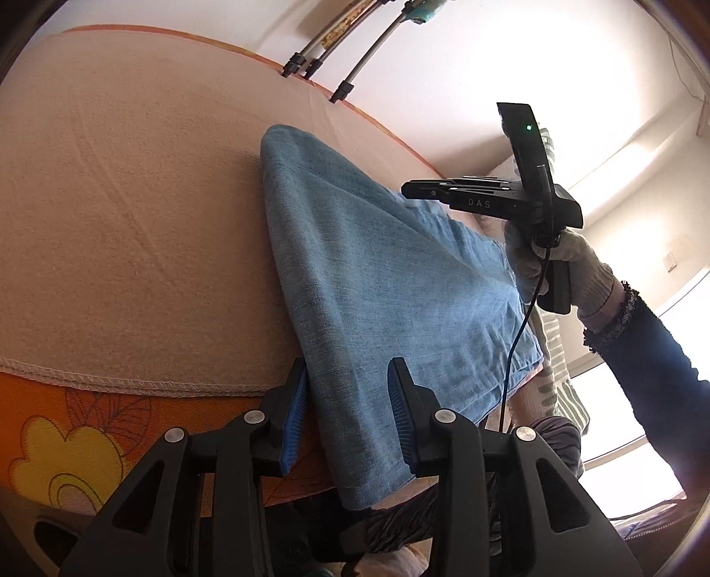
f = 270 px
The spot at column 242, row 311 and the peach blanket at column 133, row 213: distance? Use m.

0.078 metres

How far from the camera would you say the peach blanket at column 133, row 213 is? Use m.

0.099 metres

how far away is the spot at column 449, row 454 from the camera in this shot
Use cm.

6.1 centimetres

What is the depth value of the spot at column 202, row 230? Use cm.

12.5 centimetres

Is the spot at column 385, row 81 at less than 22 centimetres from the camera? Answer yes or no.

no

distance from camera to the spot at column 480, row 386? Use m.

0.217 metres

